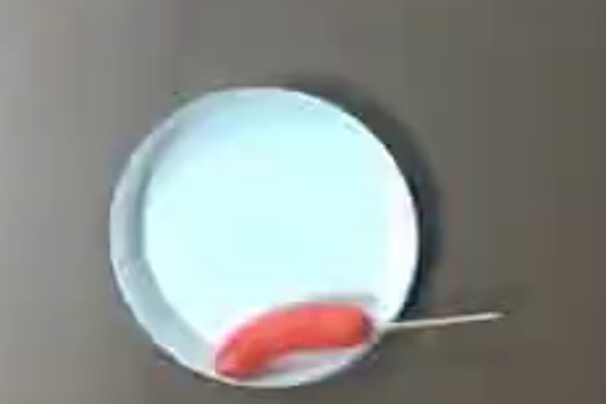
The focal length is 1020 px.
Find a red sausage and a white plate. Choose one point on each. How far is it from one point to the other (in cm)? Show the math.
Red sausage: pixel (310, 326), depth ≈ 61.3 cm
White plate: pixel (258, 203), depth ≈ 62.7 cm
Offset across the image ≈ 8.0 cm
Depth offset = 62.7 - 61.3 = 1.4 cm
Straight-line distance = √(offset across the image² + depth offset²) = √(8.0² + 1.4²) = 8.1 cm
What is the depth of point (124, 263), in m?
0.623
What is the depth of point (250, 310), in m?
0.634
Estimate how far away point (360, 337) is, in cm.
61.4
